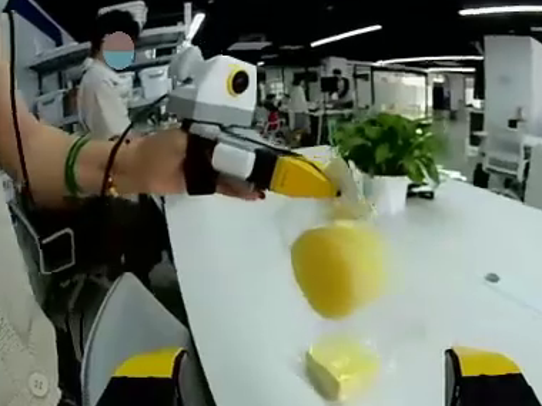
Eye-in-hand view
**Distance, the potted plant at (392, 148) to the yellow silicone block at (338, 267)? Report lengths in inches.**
27.5

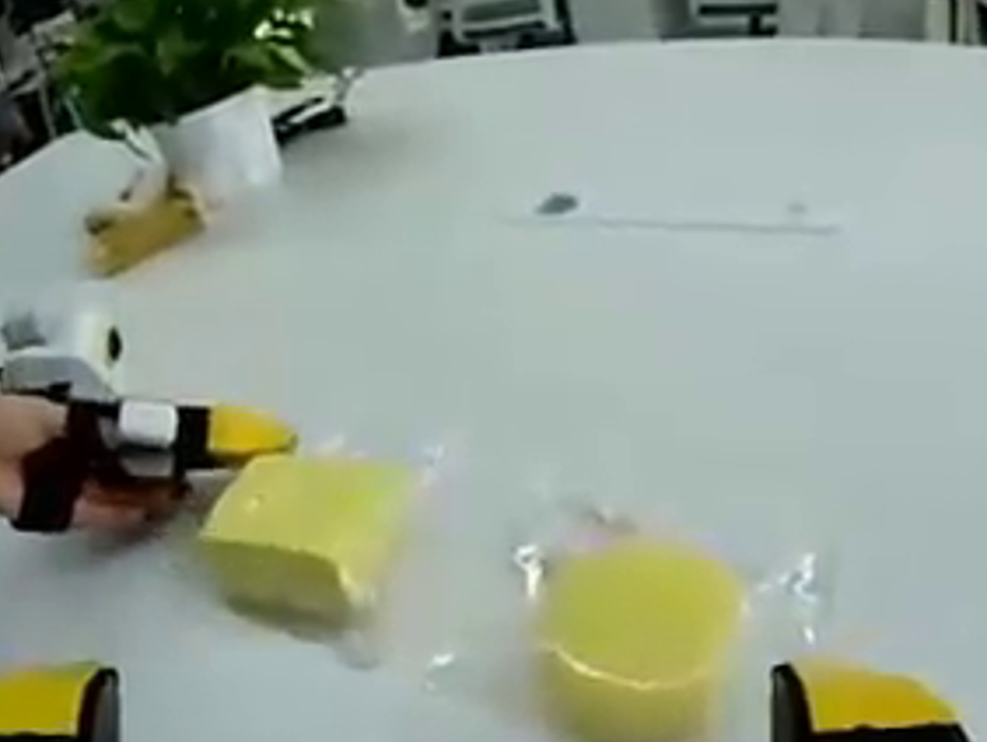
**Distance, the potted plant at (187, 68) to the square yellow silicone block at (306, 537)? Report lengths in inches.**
24.1

